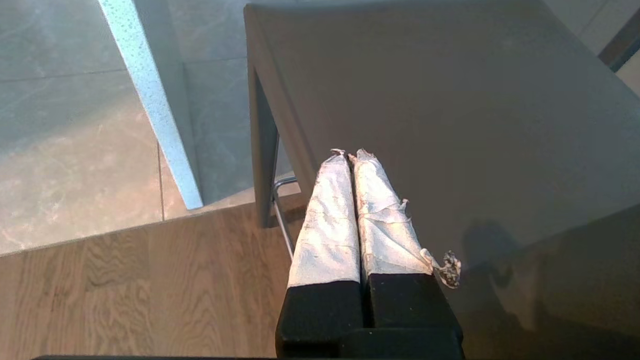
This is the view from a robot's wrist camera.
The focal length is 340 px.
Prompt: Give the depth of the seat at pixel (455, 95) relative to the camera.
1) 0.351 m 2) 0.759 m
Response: 1

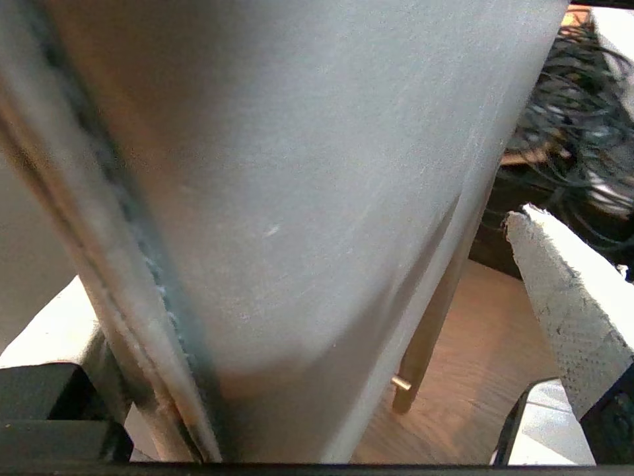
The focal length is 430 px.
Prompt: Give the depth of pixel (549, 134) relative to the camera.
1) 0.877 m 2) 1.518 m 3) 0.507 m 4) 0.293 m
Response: 1

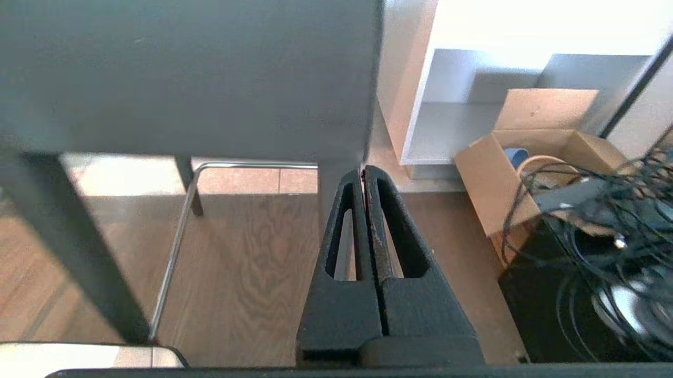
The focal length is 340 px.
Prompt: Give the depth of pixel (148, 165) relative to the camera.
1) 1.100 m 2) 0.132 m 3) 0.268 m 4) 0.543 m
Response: 1

